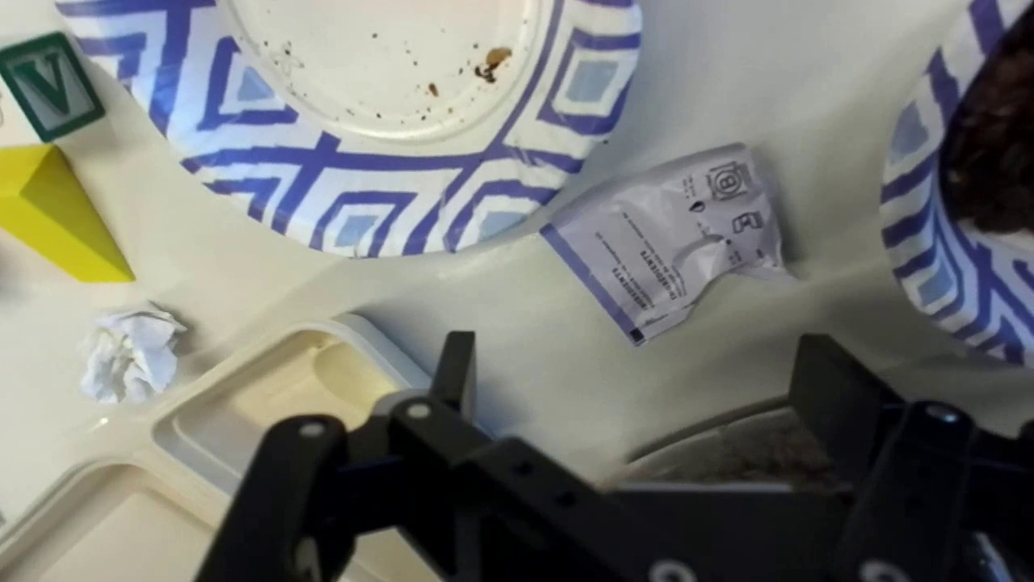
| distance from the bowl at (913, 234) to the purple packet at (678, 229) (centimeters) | 6.9 |
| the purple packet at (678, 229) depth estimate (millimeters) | 208 |
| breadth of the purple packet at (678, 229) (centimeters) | 7.4 |
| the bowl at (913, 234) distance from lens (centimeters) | 16.5 |
